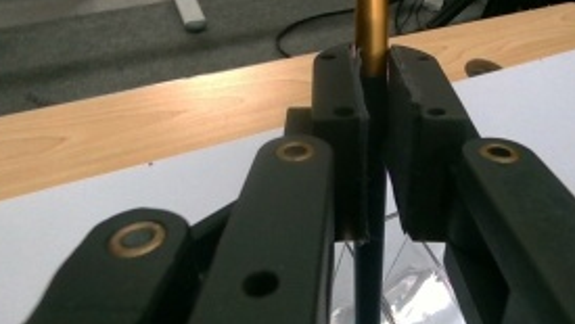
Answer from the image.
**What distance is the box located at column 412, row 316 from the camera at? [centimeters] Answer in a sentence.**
The box located at column 412, row 316 has a depth from the camera of 27 cm.

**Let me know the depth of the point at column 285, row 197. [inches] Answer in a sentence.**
The distance between the lens and the point at column 285, row 197 is 3 in.

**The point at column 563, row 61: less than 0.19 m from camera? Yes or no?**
No.

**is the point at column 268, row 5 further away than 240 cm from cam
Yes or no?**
No.

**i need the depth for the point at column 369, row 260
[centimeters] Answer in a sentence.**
Relative to the camera, the point at column 369, row 260 sits at a depth of 11 cm.

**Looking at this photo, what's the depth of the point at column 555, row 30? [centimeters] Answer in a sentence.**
The range from the camera to the point at column 555, row 30 is 52 cm.

